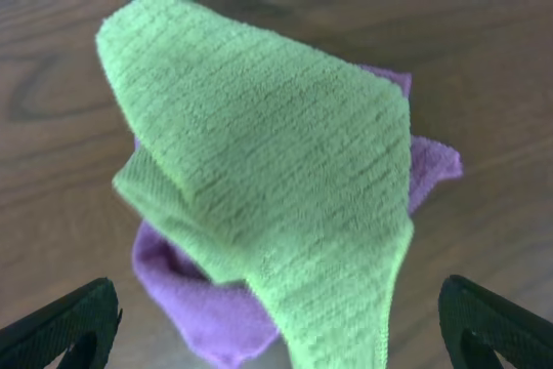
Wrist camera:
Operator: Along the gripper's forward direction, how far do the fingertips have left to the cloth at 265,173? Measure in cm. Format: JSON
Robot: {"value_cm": 5.7}
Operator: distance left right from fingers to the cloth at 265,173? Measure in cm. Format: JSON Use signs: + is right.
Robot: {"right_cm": -0.3}
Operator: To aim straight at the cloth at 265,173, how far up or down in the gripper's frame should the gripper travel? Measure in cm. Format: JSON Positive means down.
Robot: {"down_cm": -1.7}
